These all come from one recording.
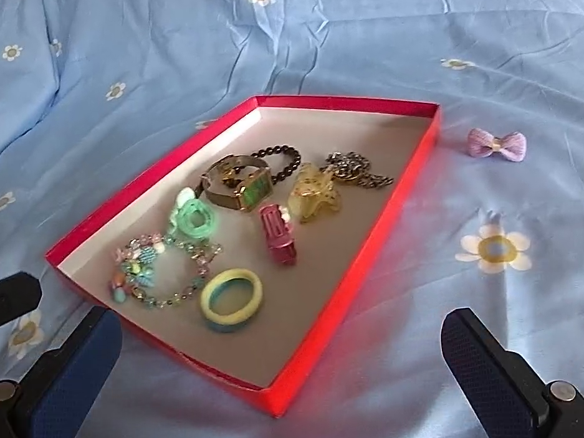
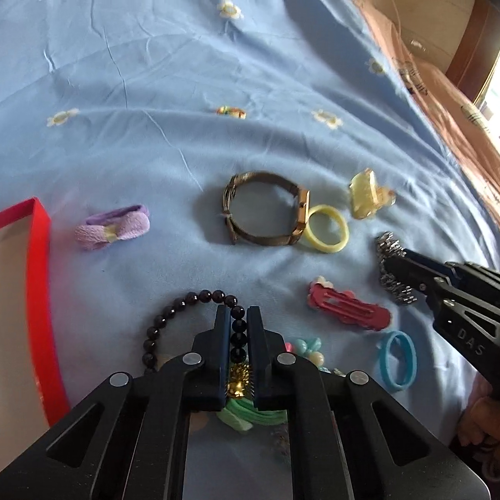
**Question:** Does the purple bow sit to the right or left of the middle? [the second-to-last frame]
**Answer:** right

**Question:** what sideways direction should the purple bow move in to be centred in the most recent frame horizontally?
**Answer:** right

